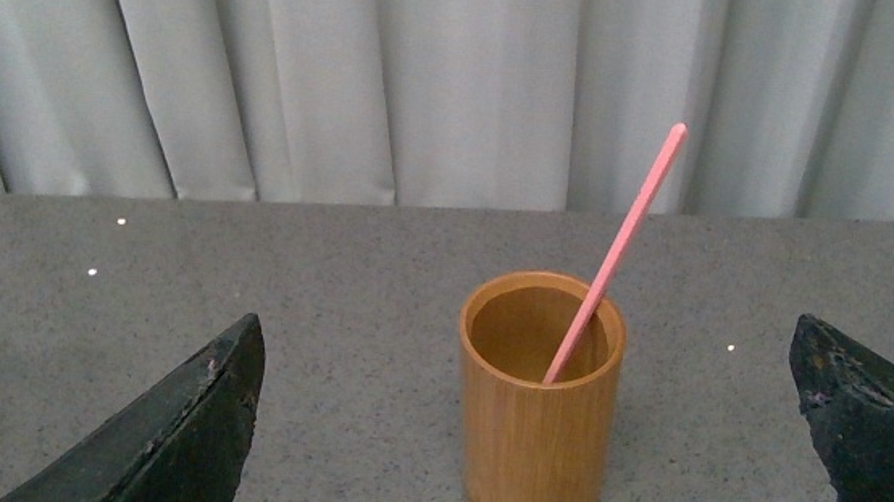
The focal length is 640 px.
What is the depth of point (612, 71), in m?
0.60
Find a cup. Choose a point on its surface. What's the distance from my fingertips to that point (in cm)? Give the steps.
Where the fingertips would meet: at (512, 331), depth ≈ 10.0 cm
Cup: at (534, 436), depth ≈ 30.0 cm
Ahead = object depth - fingertip depth = 30.0 - 10.0 = 20.0 cm
Right of the fingertips ≈ 2.6 cm
Down from the fingertips ≈ 9.5 cm
Distance = sqrt(ahead^2 + right^2 + down^2) = sqrt(20.0^2 + 2.6^2 + 9.5^2) = 22.3 cm
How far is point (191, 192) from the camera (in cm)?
65.1
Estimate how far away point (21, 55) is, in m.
0.59
